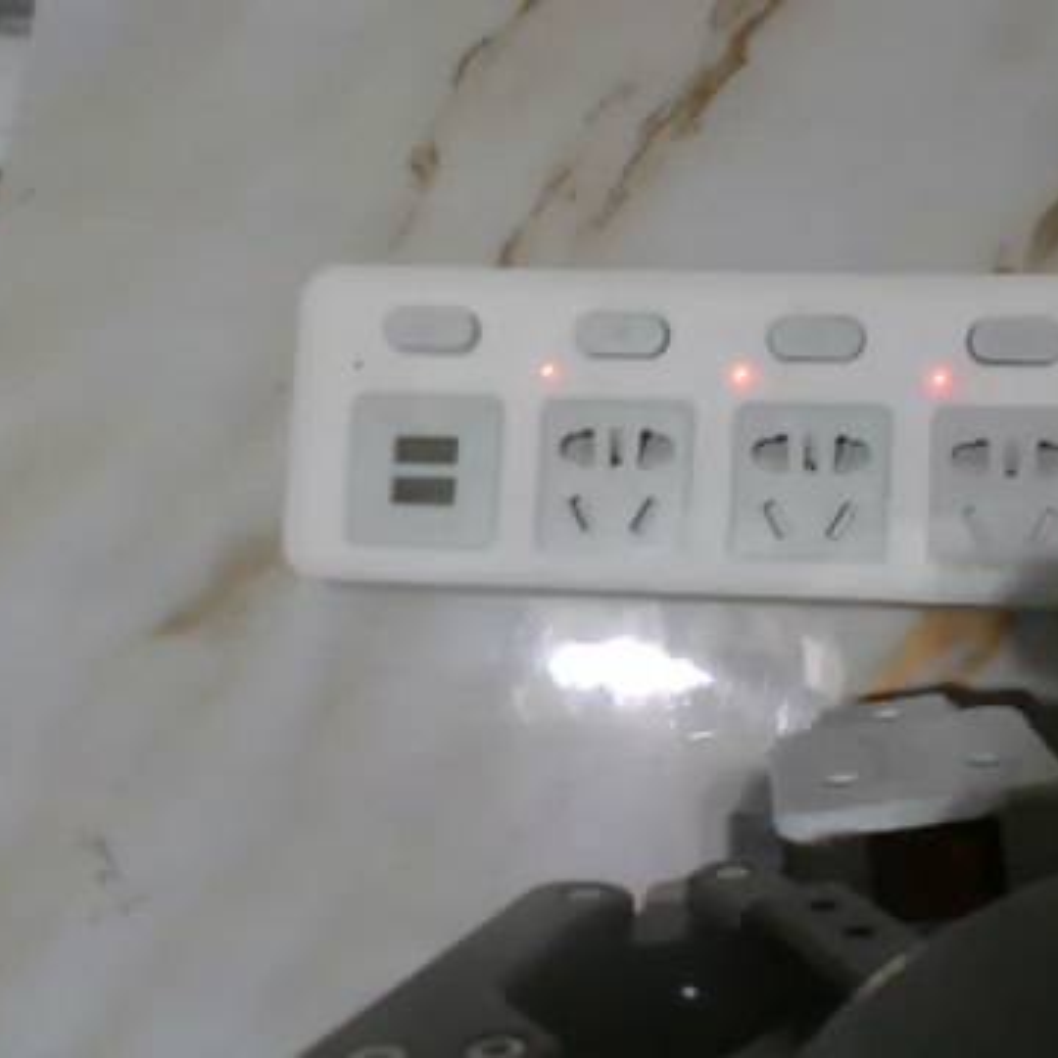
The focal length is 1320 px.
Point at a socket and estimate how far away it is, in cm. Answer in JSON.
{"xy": [809, 456], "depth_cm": 28.0}
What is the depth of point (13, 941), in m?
0.322
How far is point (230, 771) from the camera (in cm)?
32.0
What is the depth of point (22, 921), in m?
0.322
